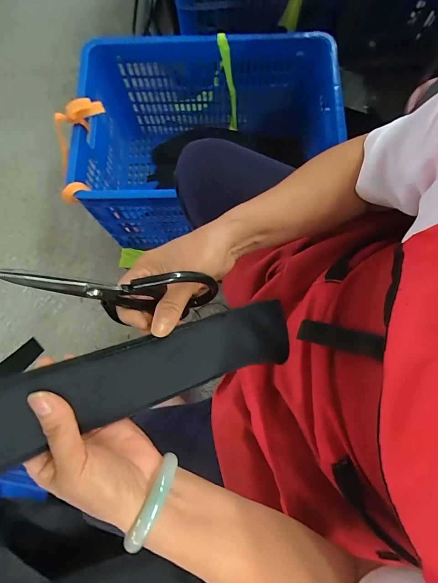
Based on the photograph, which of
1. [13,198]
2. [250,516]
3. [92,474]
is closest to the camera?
[92,474]

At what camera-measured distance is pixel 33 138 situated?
1.027m

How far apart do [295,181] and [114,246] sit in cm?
68.7

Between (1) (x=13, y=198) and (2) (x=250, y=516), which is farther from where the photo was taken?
(1) (x=13, y=198)

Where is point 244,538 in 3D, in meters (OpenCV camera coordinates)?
(0.020, 0.198, 0.245)

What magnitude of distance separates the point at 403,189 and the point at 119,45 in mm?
734

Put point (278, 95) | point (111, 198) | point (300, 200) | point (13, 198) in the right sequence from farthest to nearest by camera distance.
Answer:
1. point (13, 198)
2. point (278, 95)
3. point (111, 198)
4. point (300, 200)

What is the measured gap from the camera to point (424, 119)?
0.878 feet

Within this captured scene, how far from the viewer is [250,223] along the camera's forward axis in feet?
1.013

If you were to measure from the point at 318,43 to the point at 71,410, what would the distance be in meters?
0.892

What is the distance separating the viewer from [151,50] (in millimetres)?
709

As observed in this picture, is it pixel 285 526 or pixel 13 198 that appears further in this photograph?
pixel 13 198

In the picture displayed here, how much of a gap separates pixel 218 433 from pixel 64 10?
1543 millimetres

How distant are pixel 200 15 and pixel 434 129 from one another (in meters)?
0.843

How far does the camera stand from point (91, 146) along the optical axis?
0.698 meters

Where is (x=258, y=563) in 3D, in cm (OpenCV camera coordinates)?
(3.1, 21.3, 23.8)

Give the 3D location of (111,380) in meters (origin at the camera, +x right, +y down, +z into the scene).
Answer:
(-0.085, 0.070, 0.241)

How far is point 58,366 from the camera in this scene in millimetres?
231

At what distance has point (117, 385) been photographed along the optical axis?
24.4 cm

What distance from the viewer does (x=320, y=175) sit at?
34.8cm

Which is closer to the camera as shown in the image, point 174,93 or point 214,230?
point 214,230

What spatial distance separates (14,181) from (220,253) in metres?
1.010

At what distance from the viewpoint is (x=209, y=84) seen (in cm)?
79.9
